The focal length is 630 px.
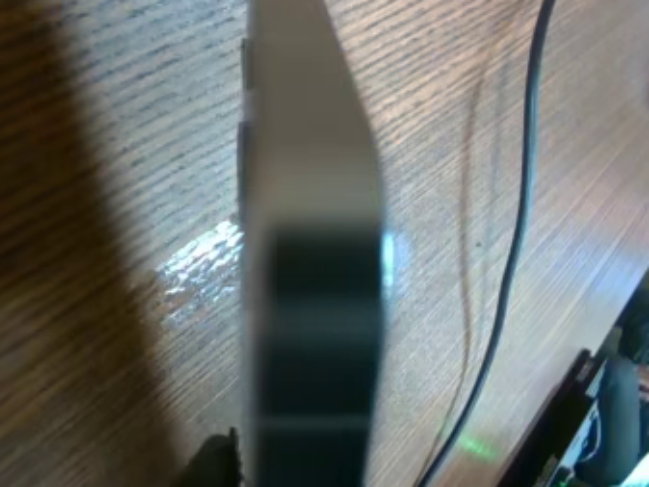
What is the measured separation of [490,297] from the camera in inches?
11.76

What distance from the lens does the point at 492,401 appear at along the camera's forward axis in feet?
1.210

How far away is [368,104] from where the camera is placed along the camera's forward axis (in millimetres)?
163

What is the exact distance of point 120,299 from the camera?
0.116 meters

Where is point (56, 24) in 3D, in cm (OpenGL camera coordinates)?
(-3.9, 3.2, -8.9)

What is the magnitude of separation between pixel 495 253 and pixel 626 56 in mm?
153

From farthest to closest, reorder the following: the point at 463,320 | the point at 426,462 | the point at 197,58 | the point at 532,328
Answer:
1. the point at 532,328
2. the point at 426,462
3. the point at 463,320
4. the point at 197,58

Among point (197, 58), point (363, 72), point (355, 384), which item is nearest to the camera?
point (355, 384)

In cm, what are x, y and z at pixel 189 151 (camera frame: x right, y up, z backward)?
(-2.6, 1.8, -11.8)

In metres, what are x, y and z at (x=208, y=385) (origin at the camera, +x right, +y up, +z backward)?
(-0.028, -0.034, -0.147)

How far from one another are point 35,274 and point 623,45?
330mm

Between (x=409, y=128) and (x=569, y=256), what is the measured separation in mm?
254

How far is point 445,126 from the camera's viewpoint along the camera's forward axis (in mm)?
202

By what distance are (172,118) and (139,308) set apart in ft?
0.124

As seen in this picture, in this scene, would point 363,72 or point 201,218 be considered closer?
point 201,218

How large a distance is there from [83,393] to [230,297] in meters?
0.039

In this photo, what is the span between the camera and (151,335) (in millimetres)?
126

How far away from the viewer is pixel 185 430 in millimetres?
146

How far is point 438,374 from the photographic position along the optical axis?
27.8 cm

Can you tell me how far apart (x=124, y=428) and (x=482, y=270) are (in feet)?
0.619

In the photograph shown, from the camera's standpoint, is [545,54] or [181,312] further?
[545,54]

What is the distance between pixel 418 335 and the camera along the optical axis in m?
0.244
